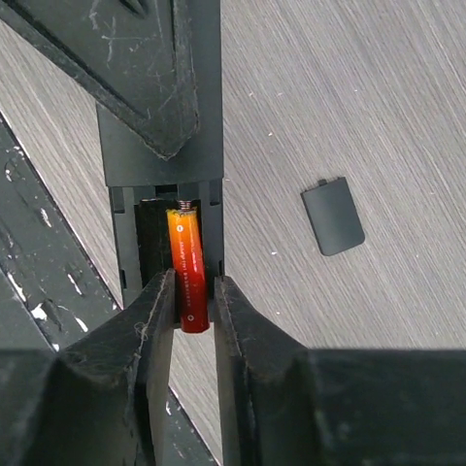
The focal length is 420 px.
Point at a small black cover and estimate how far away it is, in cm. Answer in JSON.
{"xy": [328, 199], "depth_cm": 33.5}
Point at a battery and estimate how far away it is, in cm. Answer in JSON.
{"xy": [183, 217], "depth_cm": 13.4}
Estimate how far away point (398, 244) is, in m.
0.348
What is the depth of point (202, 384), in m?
0.344
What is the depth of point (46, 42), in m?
0.099
